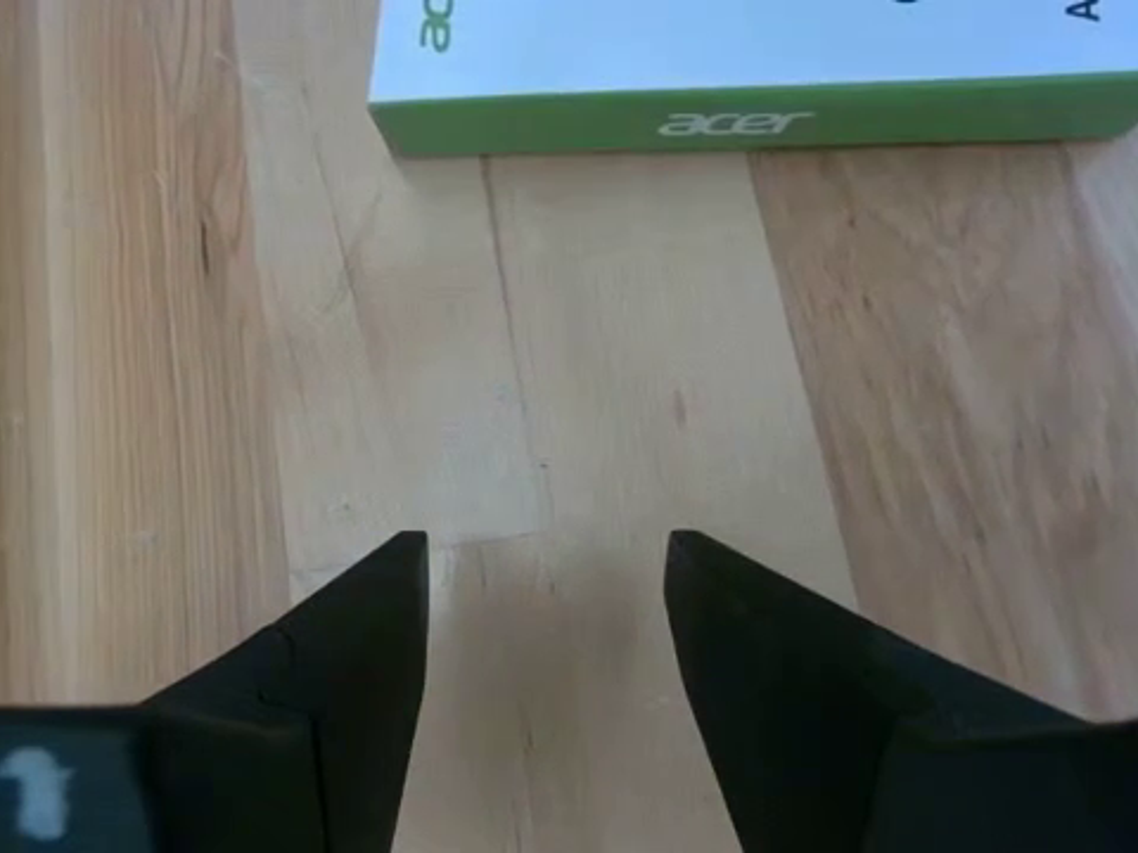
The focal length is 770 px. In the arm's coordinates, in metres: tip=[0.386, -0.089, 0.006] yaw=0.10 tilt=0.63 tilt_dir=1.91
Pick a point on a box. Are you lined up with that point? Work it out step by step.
Box: pixel (508, 74)
Going straight down, the gripper lands at: (563, 573)
Offset right in the picture: about -0.004 m
Offset up in the picture: about 0.078 m
Picture right, in the arm's axes = (cos(yaw), sin(yaw)) = (cos(0.10), sin(0.10)) = (0.995, 0.100)
Picture up, in the arm's axes = (-sin(yaw), cos(yaw)) = (-0.100, 0.995)
Move = offset right * picture right + offset up * picture up = -0.004 * (0.995, 0.100) + 0.078 * (-0.100, 0.995) = (-0.012, 0.077) m
New position = tip + move = (0.386, -0.089) + (-0.012, 0.077) = (0.374, -0.012) m
Length of the move = sqrt((-0.012)^2 + 0.077^2) = 0.078 m
Lined up (within 0.02 m)? 0.078 >= 0.02, so no
